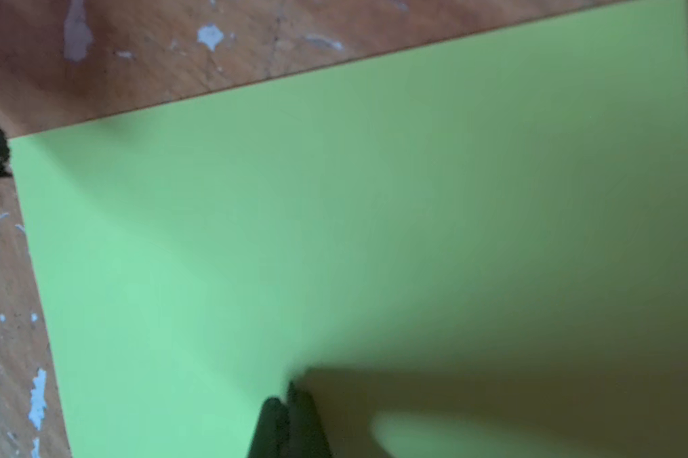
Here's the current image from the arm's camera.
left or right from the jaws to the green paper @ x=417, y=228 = right
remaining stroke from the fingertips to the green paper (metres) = 0.006
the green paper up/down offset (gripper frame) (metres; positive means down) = -0.042
